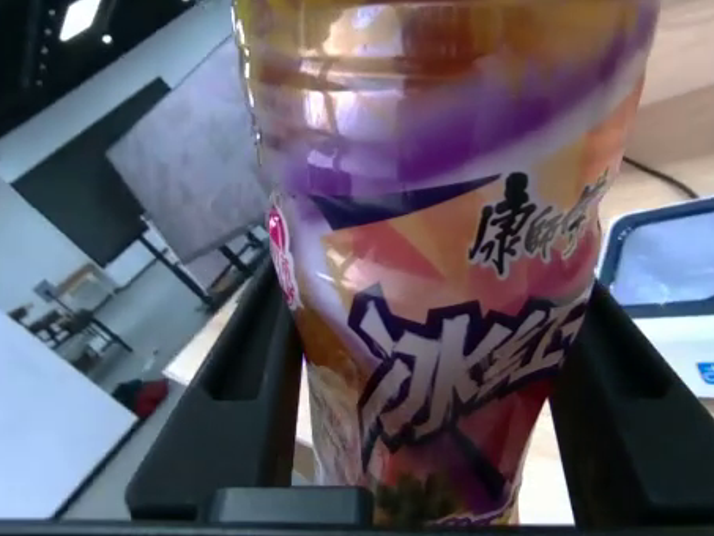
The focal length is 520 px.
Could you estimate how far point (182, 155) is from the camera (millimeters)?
1032 millimeters.
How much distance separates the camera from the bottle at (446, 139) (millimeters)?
60 millimeters.
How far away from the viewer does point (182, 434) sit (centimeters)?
7.5 centimeters.
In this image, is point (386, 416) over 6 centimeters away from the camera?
Yes.
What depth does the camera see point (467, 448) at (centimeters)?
8.9 centimeters.
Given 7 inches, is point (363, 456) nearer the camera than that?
Yes.
